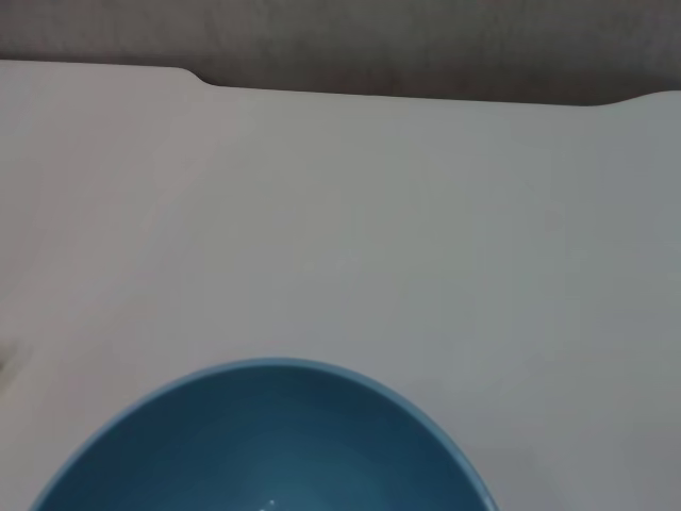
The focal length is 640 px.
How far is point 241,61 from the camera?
56.4 centimetres

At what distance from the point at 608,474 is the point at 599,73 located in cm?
29.3

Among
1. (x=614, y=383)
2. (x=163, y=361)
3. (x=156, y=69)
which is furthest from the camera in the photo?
(x=156, y=69)

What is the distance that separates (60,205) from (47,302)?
0.337 feet

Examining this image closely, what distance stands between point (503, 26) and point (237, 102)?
220 mm

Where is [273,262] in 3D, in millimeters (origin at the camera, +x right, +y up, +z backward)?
(-45, -3, -393)

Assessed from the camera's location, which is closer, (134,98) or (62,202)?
(62,202)

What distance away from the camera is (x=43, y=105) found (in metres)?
0.596

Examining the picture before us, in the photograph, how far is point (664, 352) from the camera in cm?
30.2

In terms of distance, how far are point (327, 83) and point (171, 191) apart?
0.552ft

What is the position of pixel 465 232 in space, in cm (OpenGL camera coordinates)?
(7.0, 1.4, -38.0)

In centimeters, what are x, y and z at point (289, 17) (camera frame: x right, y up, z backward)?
(-4.5, 18.8, -51.0)

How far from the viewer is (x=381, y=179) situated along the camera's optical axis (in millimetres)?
431

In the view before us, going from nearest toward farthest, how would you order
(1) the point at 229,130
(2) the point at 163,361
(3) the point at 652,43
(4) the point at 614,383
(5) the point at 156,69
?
(4) the point at 614,383, (2) the point at 163,361, (3) the point at 652,43, (1) the point at 229,130, (5) the point at 156,69

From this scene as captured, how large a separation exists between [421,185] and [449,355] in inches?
5.34

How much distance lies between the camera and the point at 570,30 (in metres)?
0.436

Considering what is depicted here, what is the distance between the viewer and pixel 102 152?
1.709ft

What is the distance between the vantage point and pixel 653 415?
11.07 inches

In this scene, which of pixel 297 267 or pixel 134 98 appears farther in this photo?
pixel 134 98

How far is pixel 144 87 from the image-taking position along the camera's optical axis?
58.4cm

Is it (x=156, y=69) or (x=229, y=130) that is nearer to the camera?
(x=229, y=130)

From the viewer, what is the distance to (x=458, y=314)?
33.9cm

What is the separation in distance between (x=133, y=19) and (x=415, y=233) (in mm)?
353
